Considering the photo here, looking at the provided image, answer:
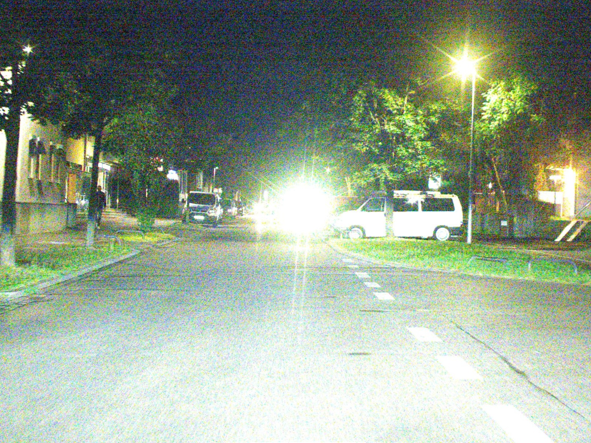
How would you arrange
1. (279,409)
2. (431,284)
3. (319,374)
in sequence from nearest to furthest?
1. (279,409)
2. (319,374)
3. (431,284)

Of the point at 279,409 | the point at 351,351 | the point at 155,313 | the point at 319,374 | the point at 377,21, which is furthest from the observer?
the point at 377,21

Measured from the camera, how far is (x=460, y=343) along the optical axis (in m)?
13.8

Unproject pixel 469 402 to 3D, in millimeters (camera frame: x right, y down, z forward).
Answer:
(1331, 1380, 9735)

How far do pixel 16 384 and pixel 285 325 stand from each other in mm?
5568

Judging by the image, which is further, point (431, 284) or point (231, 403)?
point (431, 284)

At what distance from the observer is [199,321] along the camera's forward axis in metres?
15.8

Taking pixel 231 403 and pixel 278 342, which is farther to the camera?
pixel 278 342

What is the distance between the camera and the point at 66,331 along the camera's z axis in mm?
14579

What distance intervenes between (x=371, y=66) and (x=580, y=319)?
32.4 m

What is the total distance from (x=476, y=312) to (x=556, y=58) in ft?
72.3

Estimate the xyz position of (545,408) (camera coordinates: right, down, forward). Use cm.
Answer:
(185, 138, 941)

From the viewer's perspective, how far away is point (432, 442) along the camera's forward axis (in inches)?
324

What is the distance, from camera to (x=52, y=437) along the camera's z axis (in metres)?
8.08

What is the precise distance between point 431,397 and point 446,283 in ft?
46.5

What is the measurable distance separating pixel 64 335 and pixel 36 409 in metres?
4.98

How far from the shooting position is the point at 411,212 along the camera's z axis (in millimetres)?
48703

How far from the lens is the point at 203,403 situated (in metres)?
9.52

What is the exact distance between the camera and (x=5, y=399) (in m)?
9.52

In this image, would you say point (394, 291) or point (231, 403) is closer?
point (231, 403)

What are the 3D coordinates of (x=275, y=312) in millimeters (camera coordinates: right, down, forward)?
(-270, 1232, 17265)

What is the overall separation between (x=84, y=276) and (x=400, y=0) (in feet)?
74.7

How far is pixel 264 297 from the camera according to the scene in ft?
65.9
